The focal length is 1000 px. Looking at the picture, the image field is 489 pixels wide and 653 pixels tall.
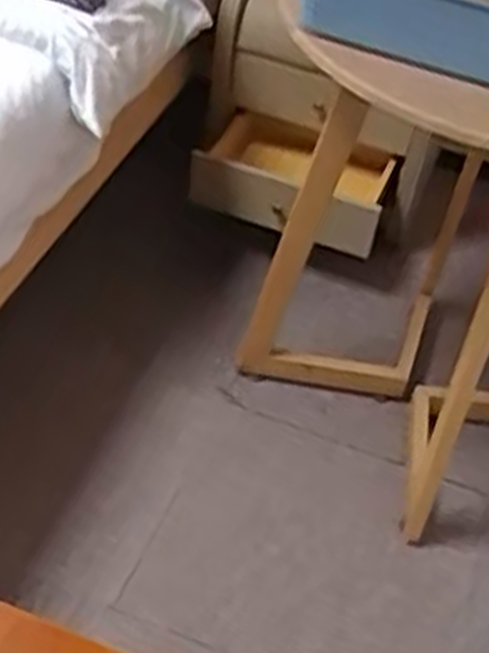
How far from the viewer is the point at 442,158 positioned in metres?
2.817

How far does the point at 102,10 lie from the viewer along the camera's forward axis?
5.519 ft

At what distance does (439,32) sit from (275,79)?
0.969 metres

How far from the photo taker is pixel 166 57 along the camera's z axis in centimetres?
198.1

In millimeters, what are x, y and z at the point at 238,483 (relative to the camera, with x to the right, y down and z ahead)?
(-11, 293, 1847)

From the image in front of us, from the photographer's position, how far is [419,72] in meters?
1.274

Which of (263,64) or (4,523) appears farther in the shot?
(263,64)

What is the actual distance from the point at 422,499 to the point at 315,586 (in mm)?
314

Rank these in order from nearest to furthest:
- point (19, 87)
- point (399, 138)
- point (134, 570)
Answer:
point (19, 87) < point (134, 570) < point (399, 138)

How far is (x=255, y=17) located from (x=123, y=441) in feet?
3.361

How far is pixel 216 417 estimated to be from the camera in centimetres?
191.7

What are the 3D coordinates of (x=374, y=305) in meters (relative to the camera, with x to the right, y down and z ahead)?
(0.277, -0.041, 2.179)

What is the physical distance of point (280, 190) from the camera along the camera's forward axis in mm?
2130

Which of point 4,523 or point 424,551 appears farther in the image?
point 4,523

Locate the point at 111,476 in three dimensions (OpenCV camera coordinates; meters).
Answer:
(-0.243, 0.274, 1.798)

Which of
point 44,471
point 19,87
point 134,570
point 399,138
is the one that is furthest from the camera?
point 399,138

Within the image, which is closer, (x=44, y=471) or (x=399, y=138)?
(x=44, y=471)

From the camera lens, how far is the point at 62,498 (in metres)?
1.856

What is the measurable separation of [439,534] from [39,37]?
1.069m

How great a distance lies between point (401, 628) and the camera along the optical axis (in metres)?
1.496

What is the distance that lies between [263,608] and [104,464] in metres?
0.417

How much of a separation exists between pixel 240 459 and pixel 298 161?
710 mm

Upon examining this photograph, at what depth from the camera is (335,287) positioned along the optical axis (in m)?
2.198
